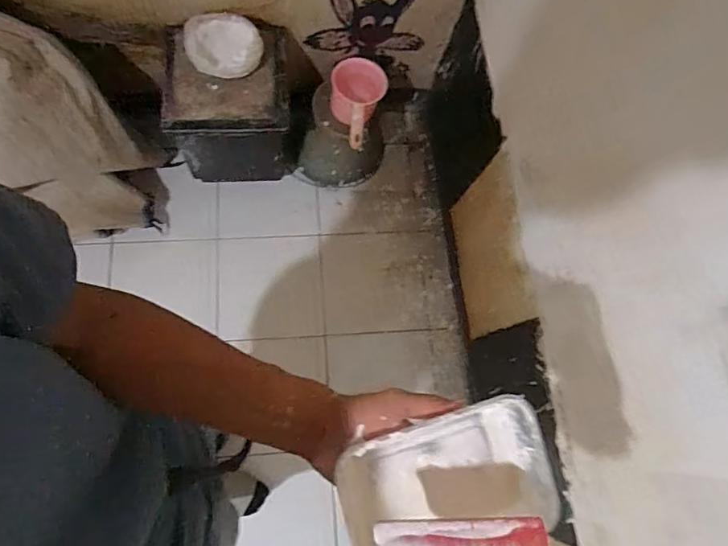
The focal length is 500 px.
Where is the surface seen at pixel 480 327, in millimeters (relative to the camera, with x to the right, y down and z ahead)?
(291, 135, 1293)

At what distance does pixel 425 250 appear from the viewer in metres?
1.520

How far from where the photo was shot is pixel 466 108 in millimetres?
1553

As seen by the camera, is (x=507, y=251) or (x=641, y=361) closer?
(x=641, y=361)

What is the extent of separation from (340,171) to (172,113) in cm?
53.1

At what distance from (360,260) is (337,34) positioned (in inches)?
24.64

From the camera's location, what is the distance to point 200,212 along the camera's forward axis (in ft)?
4.686

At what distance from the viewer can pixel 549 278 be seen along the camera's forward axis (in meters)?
0.936

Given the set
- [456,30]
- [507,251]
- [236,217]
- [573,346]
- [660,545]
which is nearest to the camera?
[660,545]

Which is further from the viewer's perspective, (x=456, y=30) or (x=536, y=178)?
(x=456, y=30)

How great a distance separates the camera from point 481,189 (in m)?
1.224

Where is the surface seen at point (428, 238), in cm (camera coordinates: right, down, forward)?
(19.2, -10.7, 153.4)

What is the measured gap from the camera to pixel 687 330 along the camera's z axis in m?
0.633

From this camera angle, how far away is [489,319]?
1.230 metres

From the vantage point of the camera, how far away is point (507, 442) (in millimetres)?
468

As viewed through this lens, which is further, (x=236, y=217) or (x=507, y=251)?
(x=236, y=217)

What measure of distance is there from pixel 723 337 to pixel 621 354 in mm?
196

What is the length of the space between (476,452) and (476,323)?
85.8 centimetres

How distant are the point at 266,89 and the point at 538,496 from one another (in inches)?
38.30

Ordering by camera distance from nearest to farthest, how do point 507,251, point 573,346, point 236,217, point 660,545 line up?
point 660,545 → point 573,346 → point 507,251 → point 236,217

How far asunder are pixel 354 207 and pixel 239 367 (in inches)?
43.65

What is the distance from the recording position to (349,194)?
1.501 m

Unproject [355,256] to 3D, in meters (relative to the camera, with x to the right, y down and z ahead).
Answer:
(-0.026, -0.050, 1.497)
